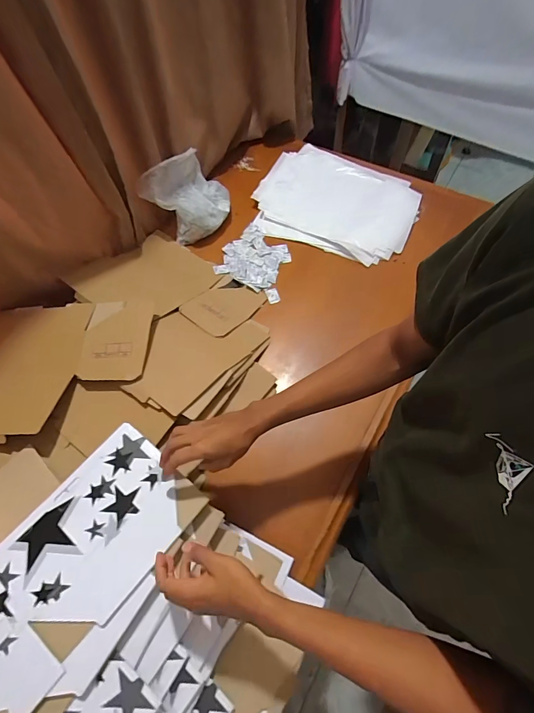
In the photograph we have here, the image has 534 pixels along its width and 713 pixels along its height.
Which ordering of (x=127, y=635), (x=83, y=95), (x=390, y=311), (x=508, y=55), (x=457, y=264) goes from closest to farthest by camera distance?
(x=457, y=264), (x=127, y=635), (x=83, y=95), (x=390, y=311), (x=508, y=55)

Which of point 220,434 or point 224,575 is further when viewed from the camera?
point 220,434

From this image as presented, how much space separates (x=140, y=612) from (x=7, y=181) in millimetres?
772

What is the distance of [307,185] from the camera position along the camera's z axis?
1042mm

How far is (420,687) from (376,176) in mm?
1109

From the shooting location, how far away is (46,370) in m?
0.688

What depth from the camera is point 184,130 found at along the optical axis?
1.048 metres

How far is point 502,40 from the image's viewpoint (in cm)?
105.8

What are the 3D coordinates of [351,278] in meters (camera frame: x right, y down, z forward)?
(0.222, -0.204, 0.929)

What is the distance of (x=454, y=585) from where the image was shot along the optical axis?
0.978ft

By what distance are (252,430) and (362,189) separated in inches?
32.48

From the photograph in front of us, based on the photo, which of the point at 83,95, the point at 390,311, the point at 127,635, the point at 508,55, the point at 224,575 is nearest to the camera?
the point at 224,575

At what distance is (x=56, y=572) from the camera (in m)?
0.526

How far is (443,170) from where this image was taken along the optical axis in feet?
7.250

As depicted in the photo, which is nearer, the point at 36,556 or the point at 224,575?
the point at 224,575

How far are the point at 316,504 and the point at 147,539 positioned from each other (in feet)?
1.042

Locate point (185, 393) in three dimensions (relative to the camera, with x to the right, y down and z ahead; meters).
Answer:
(-0.160, 0.073, 0.697)

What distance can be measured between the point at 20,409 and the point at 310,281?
701mm

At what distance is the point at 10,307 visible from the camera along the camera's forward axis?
805 millimetres

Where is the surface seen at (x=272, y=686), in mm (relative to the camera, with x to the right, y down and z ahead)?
(9, 525, 565)

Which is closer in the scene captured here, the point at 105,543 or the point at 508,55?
the point at 105,543

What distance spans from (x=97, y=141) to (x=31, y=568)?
2.506 ft

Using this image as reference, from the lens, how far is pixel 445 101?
1.162 metres
